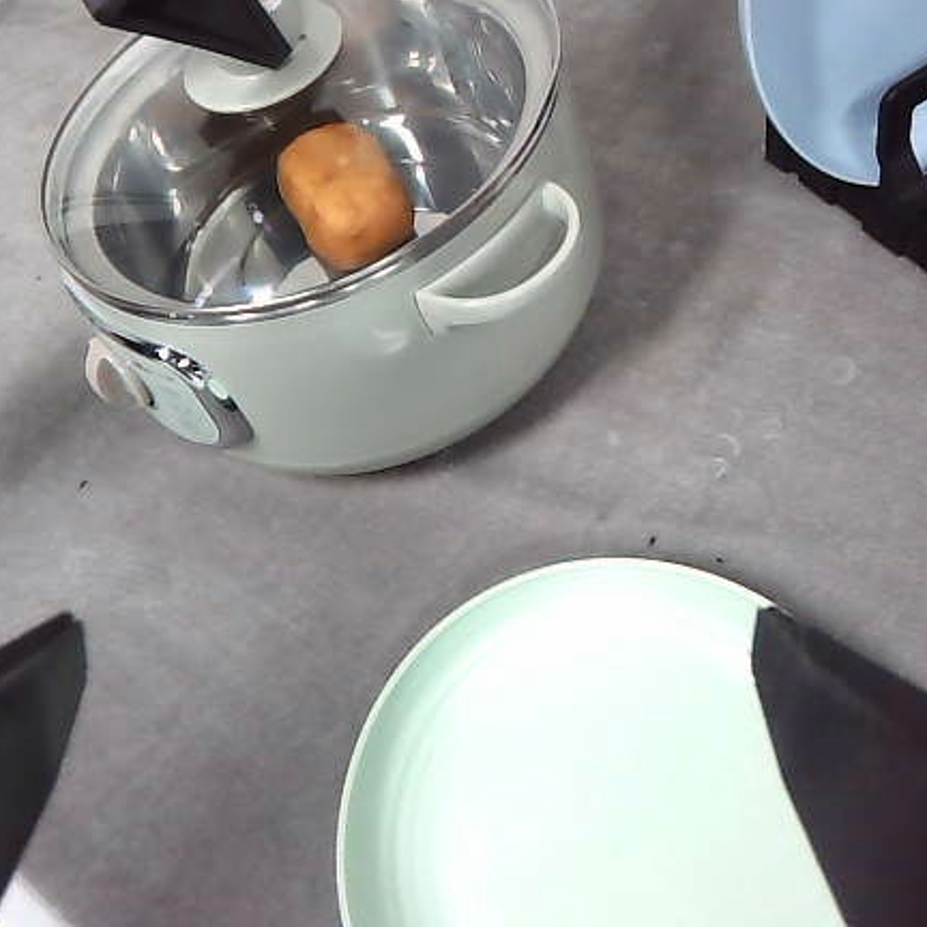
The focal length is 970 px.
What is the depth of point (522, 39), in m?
0.409
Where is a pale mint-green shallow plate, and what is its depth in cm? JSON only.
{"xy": [565, 767], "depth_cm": 36.5}
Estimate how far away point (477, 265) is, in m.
0.371
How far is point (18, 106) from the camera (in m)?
0.753
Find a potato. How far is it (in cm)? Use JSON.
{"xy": [342, 185], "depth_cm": 44.7}
